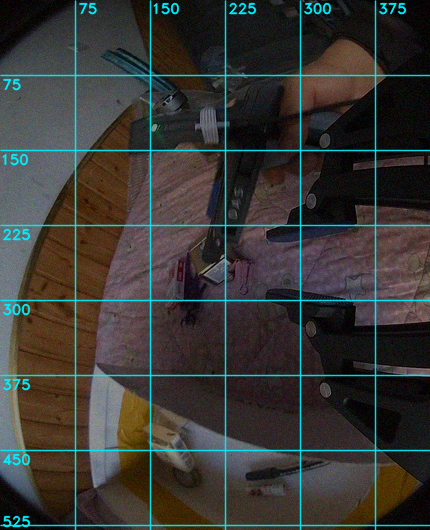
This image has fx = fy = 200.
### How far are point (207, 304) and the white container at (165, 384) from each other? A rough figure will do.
About 124 millimeters.

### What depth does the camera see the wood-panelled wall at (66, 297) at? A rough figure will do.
About 391 millimeters.

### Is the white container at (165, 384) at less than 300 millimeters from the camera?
Yes.

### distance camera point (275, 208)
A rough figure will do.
About 272 millimeters.

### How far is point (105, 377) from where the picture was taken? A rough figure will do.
About 188 millimeters.

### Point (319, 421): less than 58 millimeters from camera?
No.

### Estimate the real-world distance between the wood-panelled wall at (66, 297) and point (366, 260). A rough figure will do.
About 575 millimeters.

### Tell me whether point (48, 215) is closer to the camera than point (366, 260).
No.

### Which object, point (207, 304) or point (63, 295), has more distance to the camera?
Point (63, 295).

